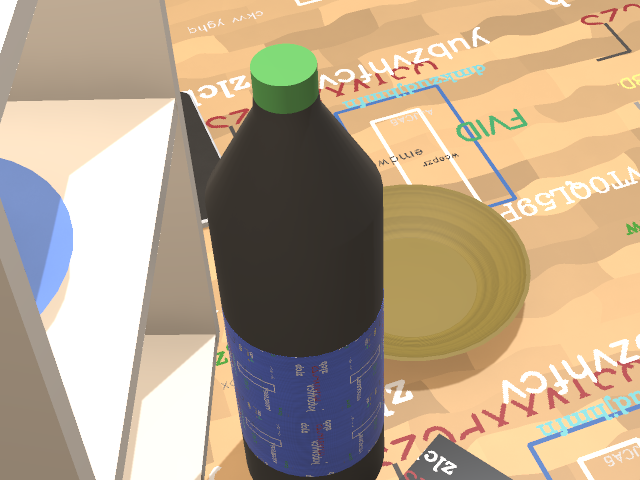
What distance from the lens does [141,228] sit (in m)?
0.584

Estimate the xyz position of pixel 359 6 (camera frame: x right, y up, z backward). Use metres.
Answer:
(0.036, 0.212, -1.072)

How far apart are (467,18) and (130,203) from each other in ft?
1.773

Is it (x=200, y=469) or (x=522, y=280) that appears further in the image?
(x=522, y=280)

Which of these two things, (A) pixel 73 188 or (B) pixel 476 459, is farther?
(B) pixel 476 459

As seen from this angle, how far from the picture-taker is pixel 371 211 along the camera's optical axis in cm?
56.6

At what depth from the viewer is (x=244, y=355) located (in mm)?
630

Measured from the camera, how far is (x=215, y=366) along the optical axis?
801 mm

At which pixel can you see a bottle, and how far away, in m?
[301,279], 0.565 m

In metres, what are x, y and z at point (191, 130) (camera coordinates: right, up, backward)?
(-0.104, 0.088, -0.954)

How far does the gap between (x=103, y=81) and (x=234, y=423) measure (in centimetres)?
24.9

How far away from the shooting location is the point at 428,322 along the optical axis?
2.672 ft

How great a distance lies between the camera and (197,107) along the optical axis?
97.6 centimetres

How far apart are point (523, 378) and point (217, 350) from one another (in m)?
0.207

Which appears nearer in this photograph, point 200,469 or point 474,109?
point 200,469

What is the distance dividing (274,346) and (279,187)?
0.101 m

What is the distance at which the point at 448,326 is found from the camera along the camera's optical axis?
81.1 centimetres

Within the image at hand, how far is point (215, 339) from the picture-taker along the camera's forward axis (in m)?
0.803
